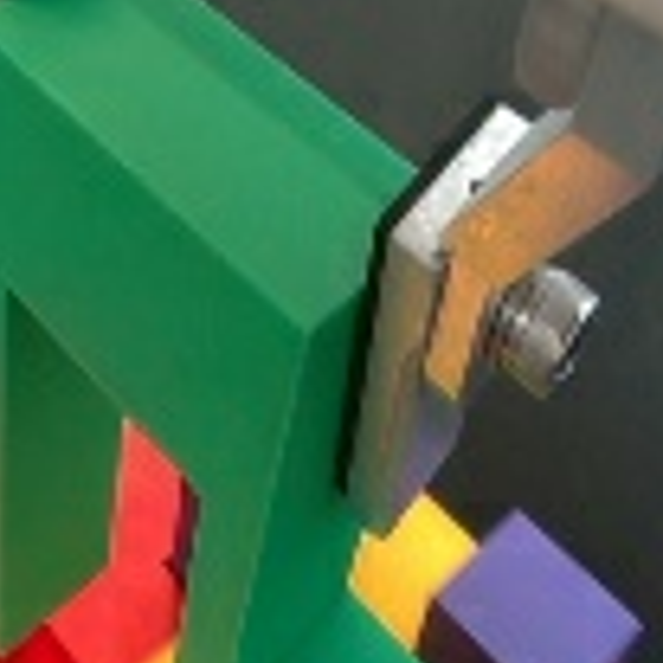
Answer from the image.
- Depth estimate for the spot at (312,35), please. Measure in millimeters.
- Depth: 388 millimeters.
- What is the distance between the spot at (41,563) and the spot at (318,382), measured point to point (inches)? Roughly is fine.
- 4 inches
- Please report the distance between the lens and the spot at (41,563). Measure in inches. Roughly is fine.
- Roughly 7 inches.
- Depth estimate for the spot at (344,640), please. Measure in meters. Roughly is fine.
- Somewhere near 0.16 meters.
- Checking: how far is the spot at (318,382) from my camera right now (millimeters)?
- Its depth is about 116 millimeters.
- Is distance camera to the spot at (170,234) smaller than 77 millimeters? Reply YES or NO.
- NO
